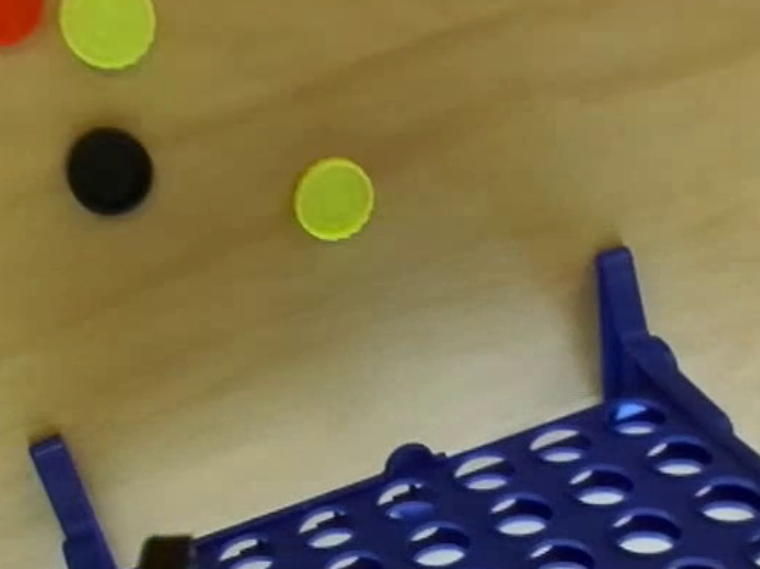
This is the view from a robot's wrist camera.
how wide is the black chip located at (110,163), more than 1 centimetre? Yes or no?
yes
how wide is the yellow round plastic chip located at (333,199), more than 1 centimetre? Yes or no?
yes
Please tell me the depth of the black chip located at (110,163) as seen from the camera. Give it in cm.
The camera is separated from the black chip located at (110,163) by 38.9 centimetres.
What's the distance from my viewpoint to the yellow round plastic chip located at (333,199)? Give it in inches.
Measured from the camera, the yellow round plastic chip located at (333,199) is 16.7 inches away.
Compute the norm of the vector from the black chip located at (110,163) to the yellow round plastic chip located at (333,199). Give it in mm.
The direct distance between the black chip located at (110,163) and the yellow round plastic chip located at (333,199) works out to 91 millimetres.
